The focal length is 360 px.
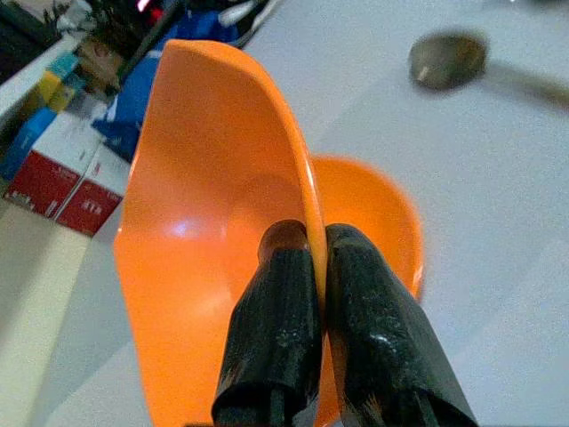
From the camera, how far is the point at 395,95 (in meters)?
0.301

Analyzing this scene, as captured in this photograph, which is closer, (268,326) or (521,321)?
(268,326)

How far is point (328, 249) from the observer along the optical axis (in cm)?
7.9

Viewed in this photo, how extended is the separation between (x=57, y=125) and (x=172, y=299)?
699 millimetres

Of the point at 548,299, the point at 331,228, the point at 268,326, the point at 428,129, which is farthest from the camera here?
the point at 428,129

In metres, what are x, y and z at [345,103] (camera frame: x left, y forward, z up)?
(-0.058, 0.347, 0.102)

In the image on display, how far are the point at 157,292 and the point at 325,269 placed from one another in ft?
0.546

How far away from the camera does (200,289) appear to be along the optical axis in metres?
0.202

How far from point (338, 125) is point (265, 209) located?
0.655 feet

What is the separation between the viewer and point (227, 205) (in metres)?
0.193

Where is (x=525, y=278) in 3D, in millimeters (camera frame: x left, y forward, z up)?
(-120, 179, -35)

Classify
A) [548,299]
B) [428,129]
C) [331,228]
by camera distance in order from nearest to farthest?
[331,228] < [548,299] < [428,129]

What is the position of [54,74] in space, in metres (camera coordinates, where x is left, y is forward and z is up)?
(0.517, 0.806, 0.303)

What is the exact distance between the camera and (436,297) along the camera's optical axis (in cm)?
20.1

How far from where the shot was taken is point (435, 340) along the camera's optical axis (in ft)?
0.209

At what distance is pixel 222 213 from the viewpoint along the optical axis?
0.646 ft

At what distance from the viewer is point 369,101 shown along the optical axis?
0.321m

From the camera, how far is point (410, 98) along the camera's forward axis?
287 mm

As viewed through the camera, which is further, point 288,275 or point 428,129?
point 428,129

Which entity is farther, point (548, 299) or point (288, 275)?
point (548, 299)

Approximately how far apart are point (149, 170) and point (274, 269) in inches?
6.45

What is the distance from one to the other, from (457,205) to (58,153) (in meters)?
0.731

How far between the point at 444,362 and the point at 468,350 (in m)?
0.144
